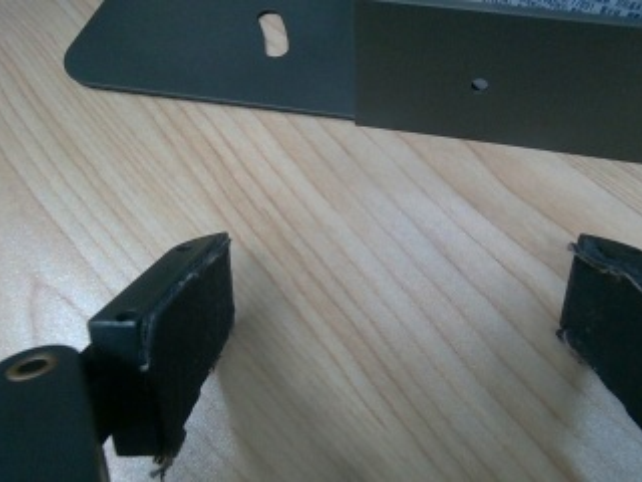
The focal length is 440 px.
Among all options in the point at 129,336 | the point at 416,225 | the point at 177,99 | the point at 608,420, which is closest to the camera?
the point at 129,336

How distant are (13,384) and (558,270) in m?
0.110

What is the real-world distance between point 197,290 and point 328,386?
0.038 m

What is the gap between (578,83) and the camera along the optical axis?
0.101 meters

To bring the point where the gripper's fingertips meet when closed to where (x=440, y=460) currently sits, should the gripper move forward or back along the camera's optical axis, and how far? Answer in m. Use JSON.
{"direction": "back", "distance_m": 0.024}

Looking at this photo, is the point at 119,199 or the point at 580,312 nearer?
the point at 580,312

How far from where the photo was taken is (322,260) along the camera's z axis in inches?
4.38

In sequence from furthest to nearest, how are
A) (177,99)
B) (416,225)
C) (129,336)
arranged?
(177,99), (416,225), (129,336)

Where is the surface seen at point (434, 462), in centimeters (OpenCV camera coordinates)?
(2.3, 4.5, 8.7)

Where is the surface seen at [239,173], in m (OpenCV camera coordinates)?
(-0.023, -0.019, 0.126)

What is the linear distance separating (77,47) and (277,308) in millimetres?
120

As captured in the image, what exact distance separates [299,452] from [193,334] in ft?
0.117

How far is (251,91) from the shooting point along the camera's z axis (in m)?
0.139

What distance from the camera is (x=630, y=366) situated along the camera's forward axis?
67 millimetres

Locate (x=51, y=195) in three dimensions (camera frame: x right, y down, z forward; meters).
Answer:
(-0.075, -0.013, 0.127)

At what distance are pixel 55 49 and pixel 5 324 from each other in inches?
3.95

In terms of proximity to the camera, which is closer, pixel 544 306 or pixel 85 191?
pixel 544 306

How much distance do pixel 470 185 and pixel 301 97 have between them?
2.30 inches

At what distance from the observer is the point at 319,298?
10.7 centimetres

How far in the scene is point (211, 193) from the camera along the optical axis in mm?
124

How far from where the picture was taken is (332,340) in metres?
0.101

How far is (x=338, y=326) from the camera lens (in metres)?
0.103

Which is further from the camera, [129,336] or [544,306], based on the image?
[544,306]

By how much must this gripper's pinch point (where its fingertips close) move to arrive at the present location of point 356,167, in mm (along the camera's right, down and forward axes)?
(-7, -27, 13)

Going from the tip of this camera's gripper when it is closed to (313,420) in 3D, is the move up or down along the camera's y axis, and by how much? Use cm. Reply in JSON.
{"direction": "down", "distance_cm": 3.2}

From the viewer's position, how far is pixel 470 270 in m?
0.106

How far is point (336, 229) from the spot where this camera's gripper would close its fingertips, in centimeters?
1.7
